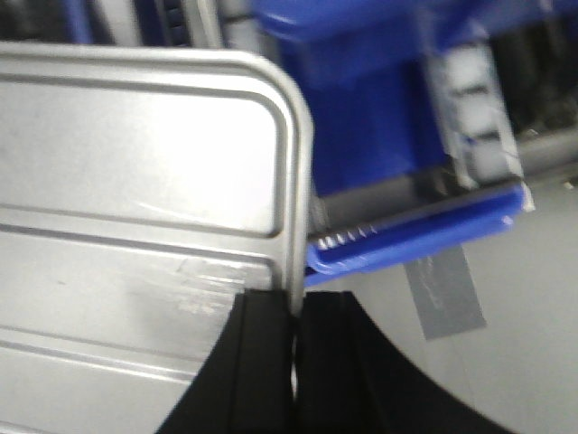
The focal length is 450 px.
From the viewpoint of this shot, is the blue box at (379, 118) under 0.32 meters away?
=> no
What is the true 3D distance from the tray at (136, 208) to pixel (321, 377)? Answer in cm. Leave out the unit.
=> 8
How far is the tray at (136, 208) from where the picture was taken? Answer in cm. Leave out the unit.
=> 13
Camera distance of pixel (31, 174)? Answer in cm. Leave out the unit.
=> 13
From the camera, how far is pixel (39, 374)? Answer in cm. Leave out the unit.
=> 15
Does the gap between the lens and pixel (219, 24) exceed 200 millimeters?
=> yes
